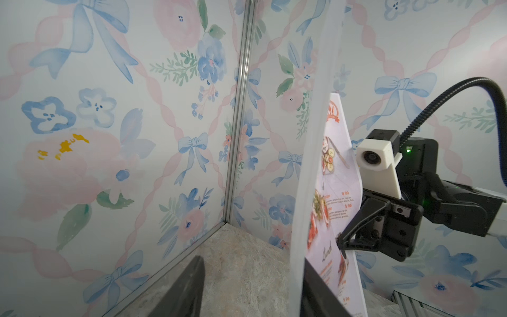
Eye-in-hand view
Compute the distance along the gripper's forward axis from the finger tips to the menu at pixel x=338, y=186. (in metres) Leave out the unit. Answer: 0.101
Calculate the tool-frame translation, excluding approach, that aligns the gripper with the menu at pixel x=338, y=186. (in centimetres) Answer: right: 9.9, down: 2.4
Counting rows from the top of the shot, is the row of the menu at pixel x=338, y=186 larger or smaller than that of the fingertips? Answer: smaller
